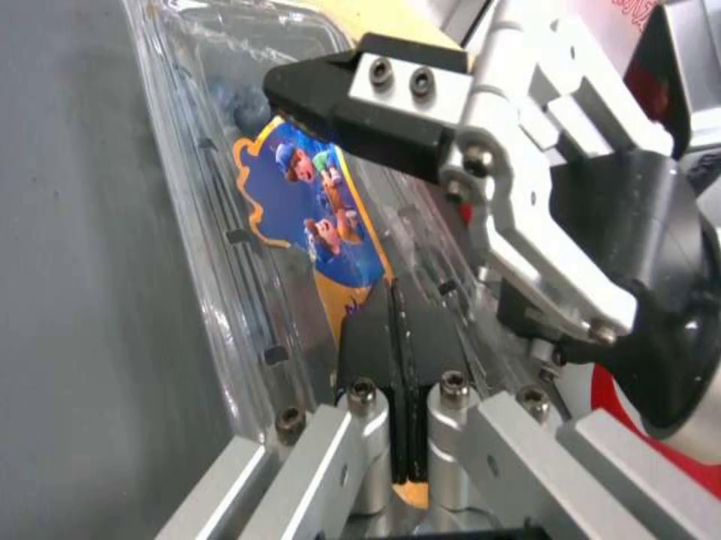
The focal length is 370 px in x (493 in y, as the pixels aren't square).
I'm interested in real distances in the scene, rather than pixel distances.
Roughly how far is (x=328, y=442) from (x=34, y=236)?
0.323 feet

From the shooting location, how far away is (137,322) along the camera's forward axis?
0.11 m

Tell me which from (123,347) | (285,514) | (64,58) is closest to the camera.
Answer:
(285,514)

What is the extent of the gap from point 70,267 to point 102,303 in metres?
0.01

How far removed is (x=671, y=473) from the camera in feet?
0.21

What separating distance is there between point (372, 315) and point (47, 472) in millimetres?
84

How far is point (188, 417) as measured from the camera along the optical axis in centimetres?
10.5

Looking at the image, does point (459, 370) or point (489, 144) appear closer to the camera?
point (489, 144)

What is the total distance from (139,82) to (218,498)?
0.474ft

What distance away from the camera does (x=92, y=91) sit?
139 mm

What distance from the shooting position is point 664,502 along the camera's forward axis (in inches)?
2.36

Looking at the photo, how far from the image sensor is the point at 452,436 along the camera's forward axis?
3.32 inches

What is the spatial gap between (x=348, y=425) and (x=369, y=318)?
3.8 centimetres

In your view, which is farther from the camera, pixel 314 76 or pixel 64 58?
pixel 64 58

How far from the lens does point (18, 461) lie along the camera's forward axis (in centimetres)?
8.1

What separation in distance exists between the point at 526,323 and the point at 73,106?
17.4 cm

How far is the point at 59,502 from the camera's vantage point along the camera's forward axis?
0.268ft

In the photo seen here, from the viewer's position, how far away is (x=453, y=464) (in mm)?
87

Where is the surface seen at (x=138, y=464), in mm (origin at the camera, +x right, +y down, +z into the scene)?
(-57, 37, 93)

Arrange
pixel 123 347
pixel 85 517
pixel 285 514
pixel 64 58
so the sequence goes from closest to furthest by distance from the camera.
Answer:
1. pixel 285 514
2. pixel 85 517
3. pixel 123 347
4. pixel 64 58

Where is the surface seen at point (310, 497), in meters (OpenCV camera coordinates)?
(-0.009, 0.029, 0.064)

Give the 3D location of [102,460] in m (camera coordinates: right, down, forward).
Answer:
(-0.063, 0.035, 0.089)

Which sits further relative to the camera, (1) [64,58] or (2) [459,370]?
(1) [64,58]
